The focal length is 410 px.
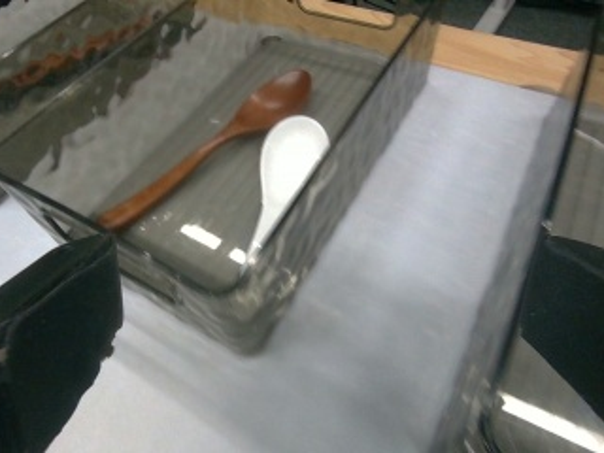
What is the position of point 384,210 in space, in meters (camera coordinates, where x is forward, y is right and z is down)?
(0.256, 0.050, -0.010)

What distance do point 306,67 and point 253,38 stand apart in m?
0.058

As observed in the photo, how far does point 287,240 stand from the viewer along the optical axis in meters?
0.174

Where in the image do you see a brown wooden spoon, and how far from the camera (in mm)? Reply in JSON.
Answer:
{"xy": [208, 146], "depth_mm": 276}

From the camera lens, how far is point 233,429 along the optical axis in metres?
0.187

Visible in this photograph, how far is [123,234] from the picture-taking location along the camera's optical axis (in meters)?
0.252

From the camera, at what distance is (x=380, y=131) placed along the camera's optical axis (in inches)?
9.75

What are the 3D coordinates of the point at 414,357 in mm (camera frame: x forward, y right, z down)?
(203, 54, 64)

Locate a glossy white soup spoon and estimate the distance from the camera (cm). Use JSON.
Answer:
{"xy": [284, 170], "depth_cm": 25.3}

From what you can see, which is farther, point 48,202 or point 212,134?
point 212,134

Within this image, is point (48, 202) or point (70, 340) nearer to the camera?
point (70, 340)

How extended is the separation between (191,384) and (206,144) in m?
0.155

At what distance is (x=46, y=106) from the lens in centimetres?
21.0

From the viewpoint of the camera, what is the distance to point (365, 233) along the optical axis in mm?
247

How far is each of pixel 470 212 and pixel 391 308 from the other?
8.2 centimetres

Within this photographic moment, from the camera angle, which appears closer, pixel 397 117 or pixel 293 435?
pixel 293 435

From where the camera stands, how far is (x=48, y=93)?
0.906 ft

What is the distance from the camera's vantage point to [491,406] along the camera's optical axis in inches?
4.62

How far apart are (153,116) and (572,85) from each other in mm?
254
